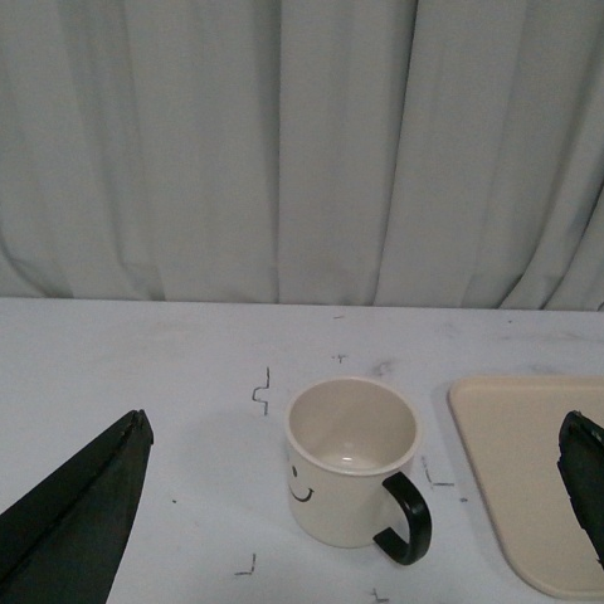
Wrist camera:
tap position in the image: not in frame
